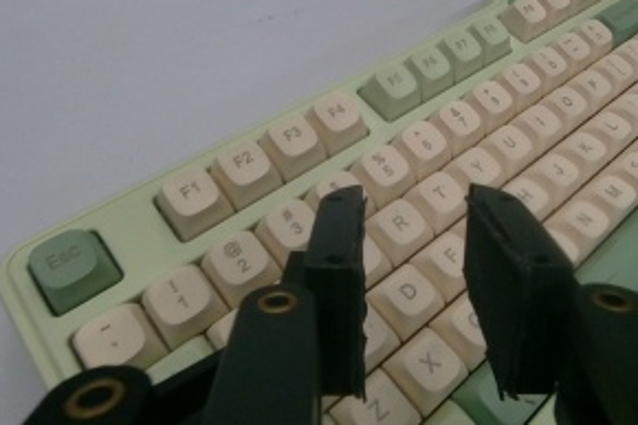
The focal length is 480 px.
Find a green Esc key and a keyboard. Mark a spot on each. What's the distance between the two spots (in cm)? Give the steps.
Green Esc key: at (71, 265), depth ≈ 12.8 cm
Keyboard: at (619, 95), depth ≈ 20.9 cm
Offset across the image ≈ 20.1 cm
Depth offset = 20.9 - 12.8 = 8.1 cm
Straight-line distance = √(offset across the image² + depth offset²) = √(20.1² + 8.1²) = 21.7 cm
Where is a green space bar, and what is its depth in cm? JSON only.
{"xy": [628, 258], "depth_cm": 15.6}
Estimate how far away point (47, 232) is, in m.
0.143
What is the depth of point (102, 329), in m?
0.122
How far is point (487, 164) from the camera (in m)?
0.171
